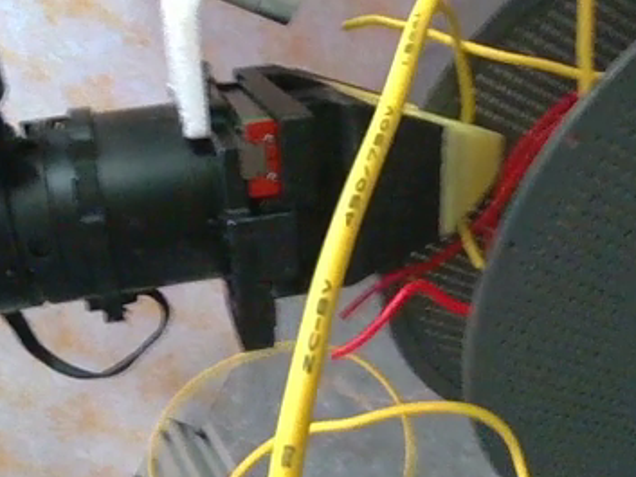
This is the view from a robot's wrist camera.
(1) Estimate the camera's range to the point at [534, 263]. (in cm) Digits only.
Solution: 19
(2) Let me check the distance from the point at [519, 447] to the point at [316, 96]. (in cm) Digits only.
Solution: 12
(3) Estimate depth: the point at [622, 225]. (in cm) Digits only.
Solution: 19
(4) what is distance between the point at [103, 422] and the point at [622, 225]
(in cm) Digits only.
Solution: 63
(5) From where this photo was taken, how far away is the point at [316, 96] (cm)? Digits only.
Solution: 21
